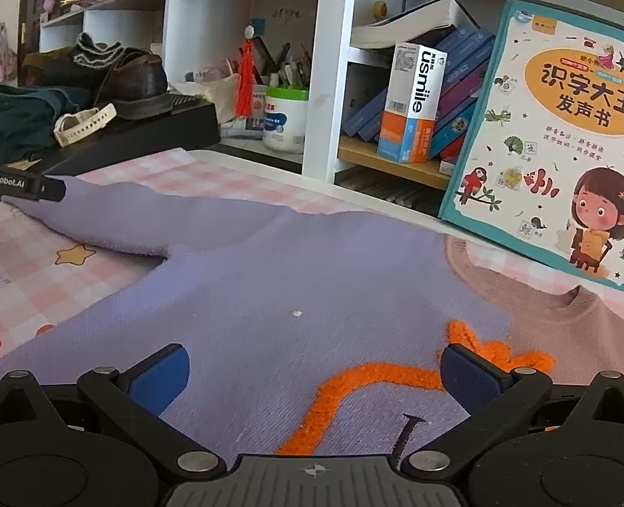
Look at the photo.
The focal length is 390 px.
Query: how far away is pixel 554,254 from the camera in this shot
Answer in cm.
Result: 34.0 centimetres
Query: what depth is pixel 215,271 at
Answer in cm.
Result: 25.5 centimetres
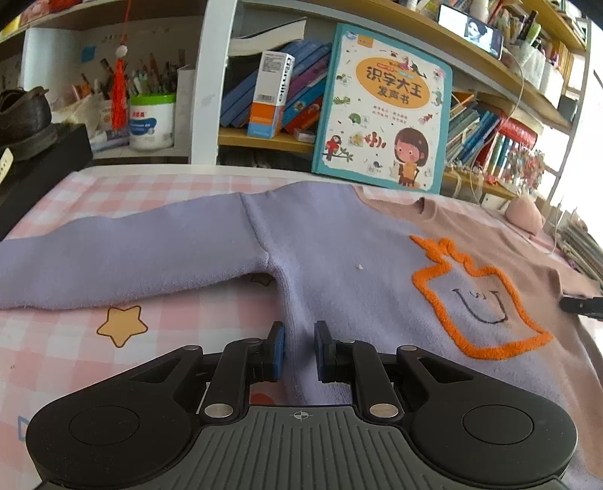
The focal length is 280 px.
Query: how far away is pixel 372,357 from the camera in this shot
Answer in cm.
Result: 8.7 centimetres
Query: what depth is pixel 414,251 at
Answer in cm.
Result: 27.4 centimetres
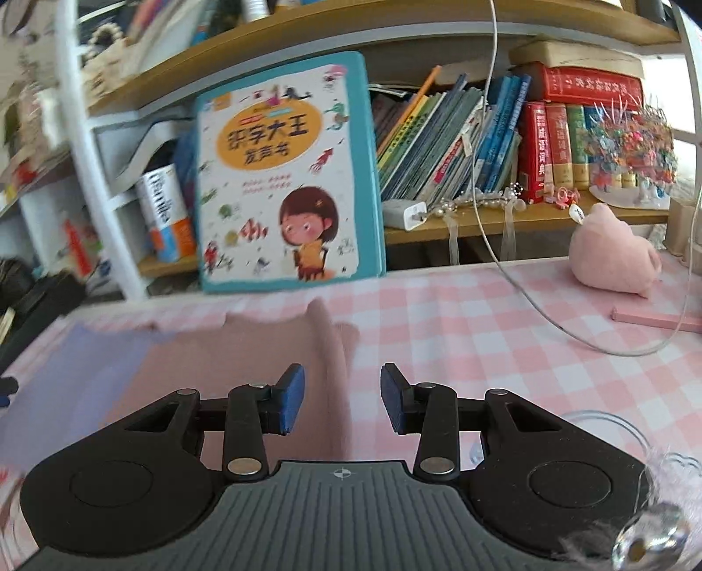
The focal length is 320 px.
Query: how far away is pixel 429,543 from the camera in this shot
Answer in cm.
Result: 3.7 centimetres
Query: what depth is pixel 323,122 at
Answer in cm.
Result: 34.2 centimetres
